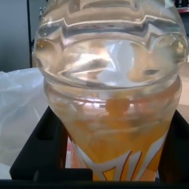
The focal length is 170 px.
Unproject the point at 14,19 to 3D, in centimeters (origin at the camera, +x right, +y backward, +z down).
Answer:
(-30.5, -65.6, -28.9)

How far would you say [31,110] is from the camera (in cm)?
41.3

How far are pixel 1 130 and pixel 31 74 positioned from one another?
0.432ft

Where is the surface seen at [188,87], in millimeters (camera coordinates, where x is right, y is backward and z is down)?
(293, -530, -22)

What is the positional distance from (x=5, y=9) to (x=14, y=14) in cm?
4.1

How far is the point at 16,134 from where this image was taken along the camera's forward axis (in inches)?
15.59

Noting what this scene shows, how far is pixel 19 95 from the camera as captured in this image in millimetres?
375

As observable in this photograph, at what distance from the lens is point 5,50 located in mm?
687

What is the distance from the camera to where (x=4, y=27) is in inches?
26.49

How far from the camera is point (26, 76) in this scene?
1.225 ft

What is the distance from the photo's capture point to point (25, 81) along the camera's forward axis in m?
0.373

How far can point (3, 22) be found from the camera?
66.9cm

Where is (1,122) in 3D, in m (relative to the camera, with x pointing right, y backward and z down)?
(-0.190, -0.353, 0.058)

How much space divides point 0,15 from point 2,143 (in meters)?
0.536

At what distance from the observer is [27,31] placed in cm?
65.2
